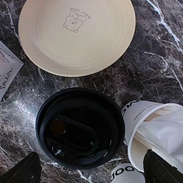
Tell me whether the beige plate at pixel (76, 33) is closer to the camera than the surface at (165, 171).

no

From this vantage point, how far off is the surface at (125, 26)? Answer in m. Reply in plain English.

The distance from the camera to the surface at (125, 26) is 0.201 m.

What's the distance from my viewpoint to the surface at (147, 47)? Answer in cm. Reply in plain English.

In this image, the depth of the surface at (147, 47) is roughly 22.3 cm.

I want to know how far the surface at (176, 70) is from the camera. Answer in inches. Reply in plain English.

The distance between the lens and the surface at (176, 70) is 8.9 in.

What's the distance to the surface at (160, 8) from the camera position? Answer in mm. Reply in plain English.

The surface at (160, 8) lies at roughly 213 mm from the camera.

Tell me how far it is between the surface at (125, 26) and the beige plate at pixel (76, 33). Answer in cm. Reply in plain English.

The actual distance between the surface at (125, 26) and the beige plate at pixel (76, 33) is close to 8.5 cm.

